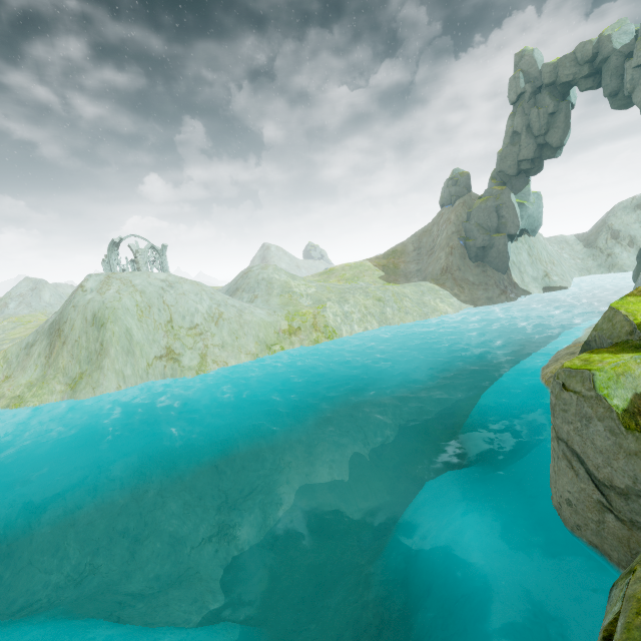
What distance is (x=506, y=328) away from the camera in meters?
37.6

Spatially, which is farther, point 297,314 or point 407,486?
point 297,314

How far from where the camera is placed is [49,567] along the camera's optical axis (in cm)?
1582

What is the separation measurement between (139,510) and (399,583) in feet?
48.3

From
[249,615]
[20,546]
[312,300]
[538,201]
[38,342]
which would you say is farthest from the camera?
[538,201]

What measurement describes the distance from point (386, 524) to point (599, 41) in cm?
5064

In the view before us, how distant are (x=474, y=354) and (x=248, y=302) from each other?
2443 cm

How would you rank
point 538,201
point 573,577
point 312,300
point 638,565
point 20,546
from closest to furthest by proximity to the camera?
point 638,565
point 573,577
point 20,546
point 312,300
point 538,201

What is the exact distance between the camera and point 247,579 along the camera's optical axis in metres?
16.5

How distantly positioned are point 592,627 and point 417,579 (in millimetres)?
4988

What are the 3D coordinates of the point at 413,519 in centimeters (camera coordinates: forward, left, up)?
(1269, -367, -787)

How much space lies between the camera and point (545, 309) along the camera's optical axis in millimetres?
40562

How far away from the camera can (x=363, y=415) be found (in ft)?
85.6

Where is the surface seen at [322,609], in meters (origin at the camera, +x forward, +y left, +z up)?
(12.84, -0.06, -11.58)

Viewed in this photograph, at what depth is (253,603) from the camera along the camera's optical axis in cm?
1483

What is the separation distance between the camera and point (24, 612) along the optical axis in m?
14.3

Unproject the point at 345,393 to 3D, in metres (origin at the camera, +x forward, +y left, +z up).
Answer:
(27.50, -2.11, -6.23)

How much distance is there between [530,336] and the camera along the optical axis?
37.8 metres

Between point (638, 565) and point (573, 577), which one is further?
point (573, 577)

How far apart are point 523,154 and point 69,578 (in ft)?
191

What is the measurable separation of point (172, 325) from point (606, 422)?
27355 millimetres

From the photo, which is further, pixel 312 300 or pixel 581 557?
pixel 312 300

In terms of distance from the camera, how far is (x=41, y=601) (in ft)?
48.4
